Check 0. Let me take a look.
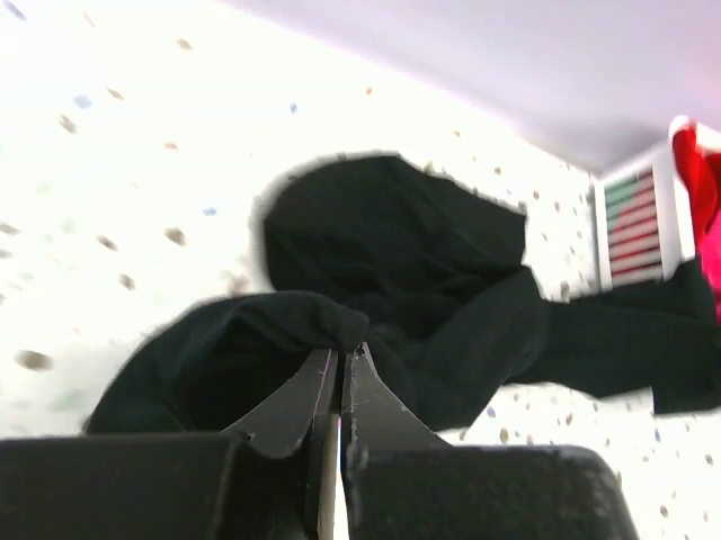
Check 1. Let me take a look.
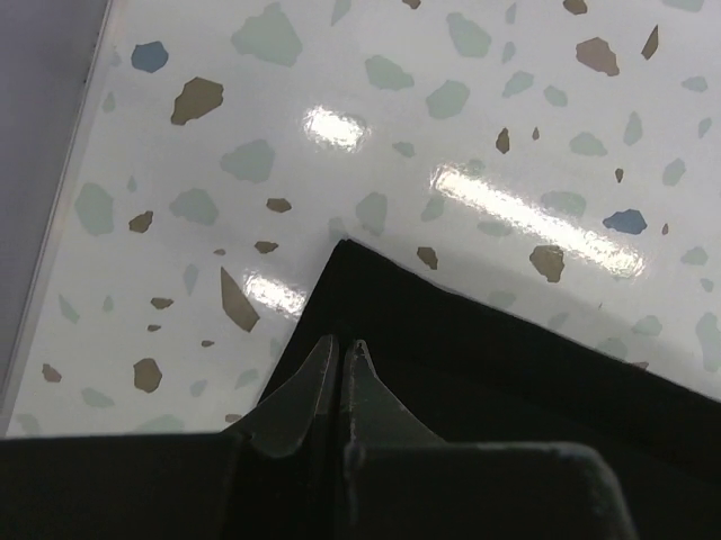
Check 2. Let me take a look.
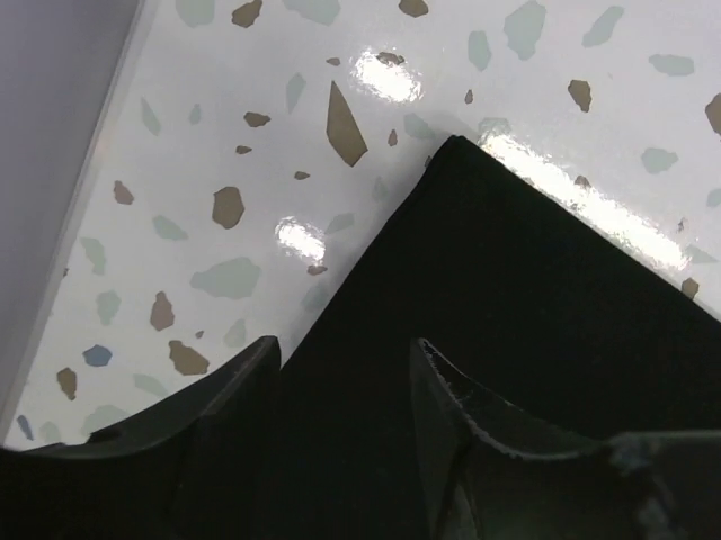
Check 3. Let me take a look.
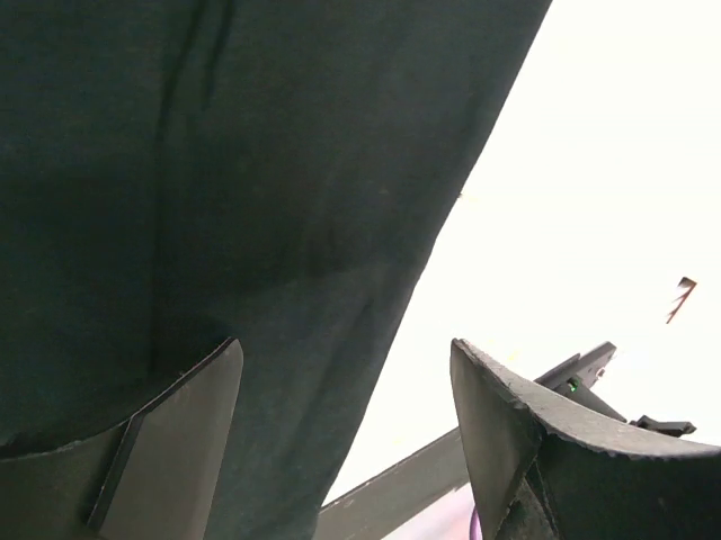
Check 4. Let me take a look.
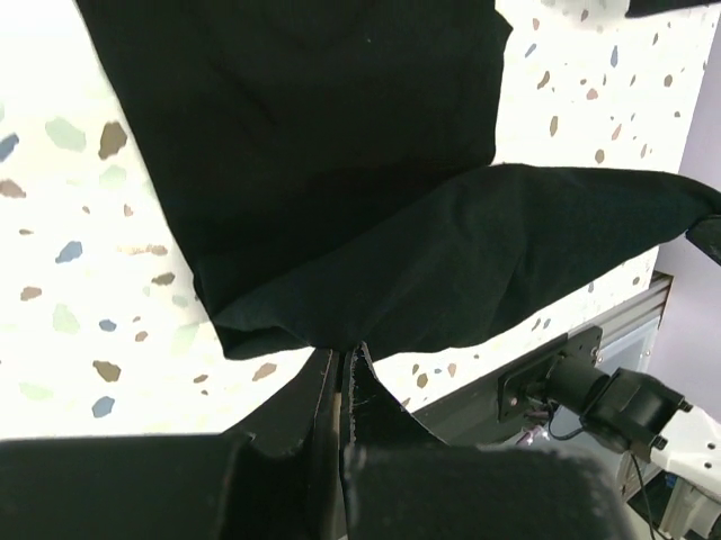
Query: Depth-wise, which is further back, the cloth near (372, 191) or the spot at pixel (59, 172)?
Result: The cloth near (372, 191).
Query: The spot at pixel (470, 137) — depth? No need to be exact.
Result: Around 36 cm.
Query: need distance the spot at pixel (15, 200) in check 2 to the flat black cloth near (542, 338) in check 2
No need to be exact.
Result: Around 24 cm.
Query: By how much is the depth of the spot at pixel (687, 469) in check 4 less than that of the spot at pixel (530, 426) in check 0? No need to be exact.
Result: 12 cm.
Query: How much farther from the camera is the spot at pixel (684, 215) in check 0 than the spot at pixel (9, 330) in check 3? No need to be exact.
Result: 40 cm.
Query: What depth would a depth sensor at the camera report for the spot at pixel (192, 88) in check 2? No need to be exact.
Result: Around 18 cm.
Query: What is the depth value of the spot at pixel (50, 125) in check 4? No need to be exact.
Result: Around 21 cm.
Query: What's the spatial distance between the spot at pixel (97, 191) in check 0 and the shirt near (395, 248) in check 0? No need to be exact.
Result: Around 29 cm.
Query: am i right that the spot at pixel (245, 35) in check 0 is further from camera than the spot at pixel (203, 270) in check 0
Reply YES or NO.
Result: YES.
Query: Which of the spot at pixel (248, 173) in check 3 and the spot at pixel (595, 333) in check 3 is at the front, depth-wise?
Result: The spot at pixel (248, 173) in check 3.
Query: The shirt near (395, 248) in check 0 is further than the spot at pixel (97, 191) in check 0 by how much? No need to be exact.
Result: Around 10 cm.
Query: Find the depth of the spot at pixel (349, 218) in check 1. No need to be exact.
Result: Around 20 cm.
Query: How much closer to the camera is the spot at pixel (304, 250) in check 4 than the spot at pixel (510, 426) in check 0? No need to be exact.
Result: 22 cm.
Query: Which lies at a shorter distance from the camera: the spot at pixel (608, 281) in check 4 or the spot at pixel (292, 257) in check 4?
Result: The spot at pixel (292, 257) in check 4.
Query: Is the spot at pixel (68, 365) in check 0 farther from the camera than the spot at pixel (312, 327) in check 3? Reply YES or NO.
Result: YES.
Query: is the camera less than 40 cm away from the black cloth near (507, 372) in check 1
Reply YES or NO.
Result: YES.
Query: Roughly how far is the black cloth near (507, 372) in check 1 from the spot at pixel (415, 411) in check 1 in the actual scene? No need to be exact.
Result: Around 5 cm.
